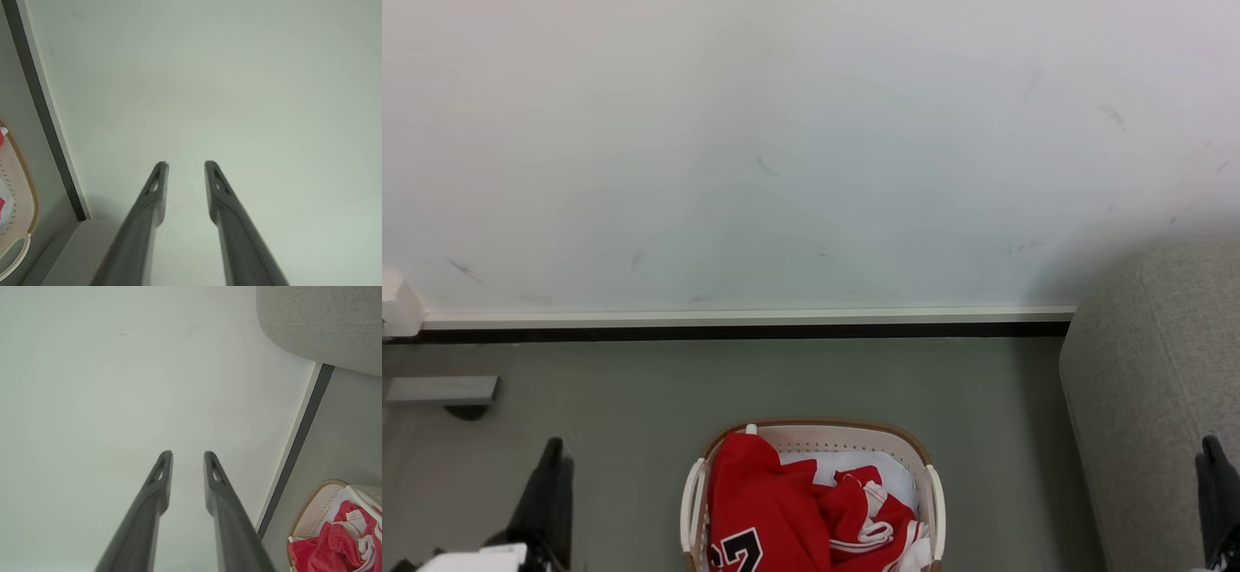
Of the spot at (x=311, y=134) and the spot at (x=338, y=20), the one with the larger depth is the spot at (x=311, y=134).
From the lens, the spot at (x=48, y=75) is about 53.4 centimeters away.
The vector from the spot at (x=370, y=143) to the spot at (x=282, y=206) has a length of 34.4 centimeters.
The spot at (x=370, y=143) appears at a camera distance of 60.3 centimeters.
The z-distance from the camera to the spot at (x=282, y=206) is 74.4 centimeters.
